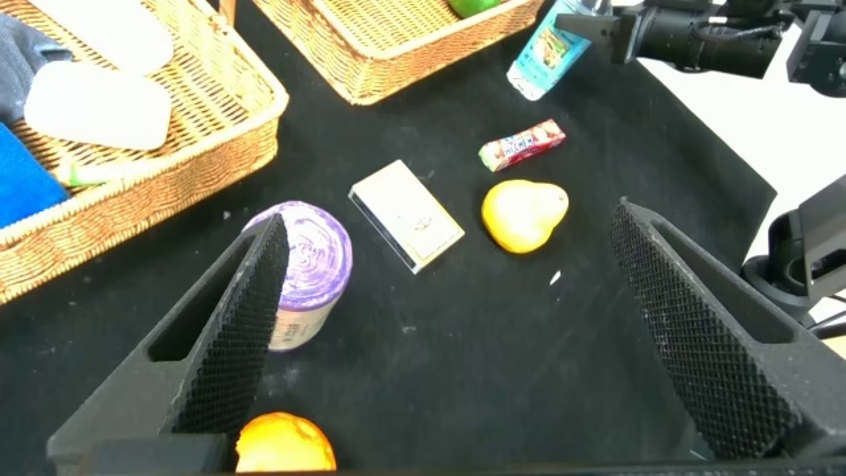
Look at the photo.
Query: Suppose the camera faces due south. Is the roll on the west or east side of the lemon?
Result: east
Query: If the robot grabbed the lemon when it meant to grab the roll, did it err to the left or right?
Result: right
